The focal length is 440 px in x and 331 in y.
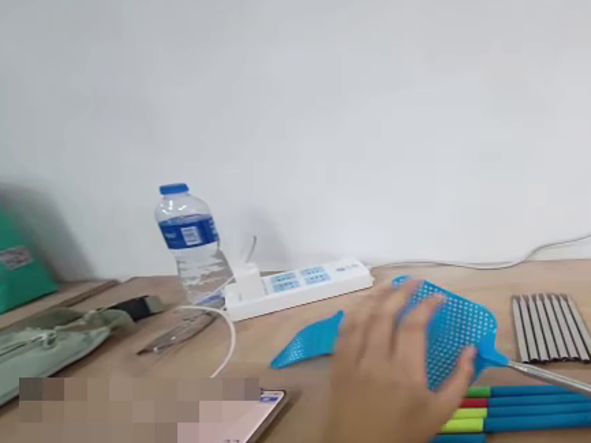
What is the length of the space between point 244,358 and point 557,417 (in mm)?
371

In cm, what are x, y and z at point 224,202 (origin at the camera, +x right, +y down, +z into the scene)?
(-10.7, -4.5, 86.4)

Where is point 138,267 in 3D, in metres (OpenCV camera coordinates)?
(-0.254, 0.107, 1.000)

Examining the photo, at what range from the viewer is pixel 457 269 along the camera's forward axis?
0.681 m

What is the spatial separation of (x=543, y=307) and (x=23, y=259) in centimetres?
84.3

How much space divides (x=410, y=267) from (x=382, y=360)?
468mm

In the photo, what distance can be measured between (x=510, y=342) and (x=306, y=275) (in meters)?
0.358

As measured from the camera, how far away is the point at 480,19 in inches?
21.57

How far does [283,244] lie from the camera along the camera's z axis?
835 mm

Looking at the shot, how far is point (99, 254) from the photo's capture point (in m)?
1.020

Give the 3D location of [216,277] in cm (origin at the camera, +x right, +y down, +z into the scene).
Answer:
(-10.2, 11.1, 77.3)

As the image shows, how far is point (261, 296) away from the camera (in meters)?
0.690

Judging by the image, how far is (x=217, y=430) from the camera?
445 millimetres

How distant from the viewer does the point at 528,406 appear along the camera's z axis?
0.337 metres

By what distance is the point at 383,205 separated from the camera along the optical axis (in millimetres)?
734

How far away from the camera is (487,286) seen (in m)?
0.596
